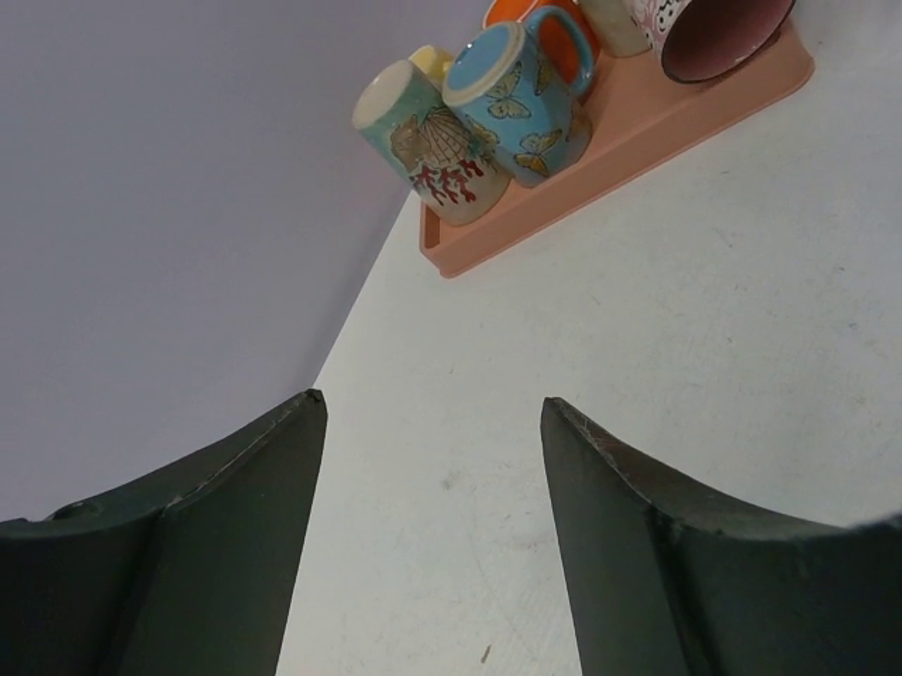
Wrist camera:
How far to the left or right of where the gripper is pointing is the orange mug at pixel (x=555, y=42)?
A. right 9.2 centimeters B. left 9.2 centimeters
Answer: A
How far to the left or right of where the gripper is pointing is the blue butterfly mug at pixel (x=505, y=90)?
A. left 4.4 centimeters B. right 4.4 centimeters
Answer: B
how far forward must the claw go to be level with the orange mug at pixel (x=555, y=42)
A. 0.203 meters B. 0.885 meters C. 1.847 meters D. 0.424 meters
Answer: D
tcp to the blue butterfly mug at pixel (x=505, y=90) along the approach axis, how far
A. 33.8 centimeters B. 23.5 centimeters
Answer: A
